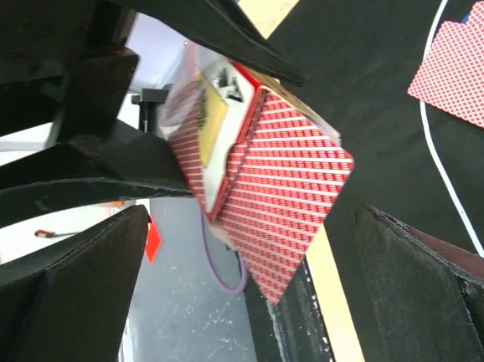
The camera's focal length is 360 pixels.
Relative to the end effector, the cards seen at (x=283, y=186) falls on the right.
